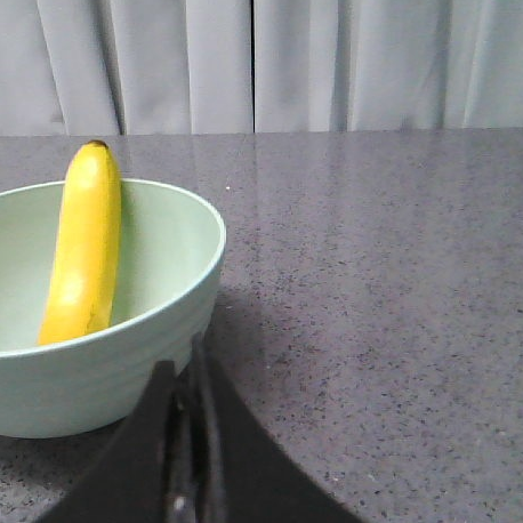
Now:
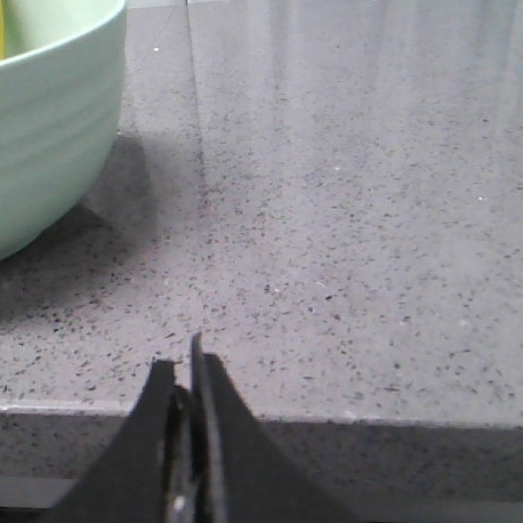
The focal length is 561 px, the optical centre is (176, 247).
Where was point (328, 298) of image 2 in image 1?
[377, 493]
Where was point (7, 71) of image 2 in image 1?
[147, 318]
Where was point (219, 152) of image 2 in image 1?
[286, 318]
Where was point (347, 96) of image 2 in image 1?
[398, 266]
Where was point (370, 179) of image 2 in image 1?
[416, 367]
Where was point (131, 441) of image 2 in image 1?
on the gripper
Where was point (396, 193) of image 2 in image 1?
[438, 386]
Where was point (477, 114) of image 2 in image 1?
[514, 303]
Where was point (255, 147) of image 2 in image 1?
[316, 316]
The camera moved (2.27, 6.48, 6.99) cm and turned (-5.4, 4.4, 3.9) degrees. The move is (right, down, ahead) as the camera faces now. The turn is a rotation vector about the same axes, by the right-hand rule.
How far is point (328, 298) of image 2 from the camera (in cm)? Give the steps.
In image 1: (377, 493)
Lens distortion: small
With the camera's turn undone = (377, 493) rotated by (5.4, -4.4, -3.9) degrees = (337, 415)
Parallax in y = 415 - 298 = 117 px
Pixels from centre = 415 - 247 = 168 px
Depth = (focal length * move down - pixels from centre * move ahead) / parallax = (561 * 6.48 - 168 * 6.99) / 117 = (3635.28 - 1174.32) / 117 = 2460.96 / 117 = 21.0 cm
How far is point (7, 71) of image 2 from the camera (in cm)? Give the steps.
In image 1: (147, 318)
Lens distortion: small
With the camera's turn undone = (147, 318) rotated by (5.4, -4.4, -3.9) degrees = (107, 268)
Parallax in y = 268 - 71 = 197 px
Pixels from centre = 268 - 247 = 21 px
Depth = (focal length * move down - pixels from centre * move ahead) / parallax = (561 * 6.48 - 21 * 6.99) / 197 = (3635.28 - 146.79) / 197 = 3488.49 / 197 = 17.7 cm
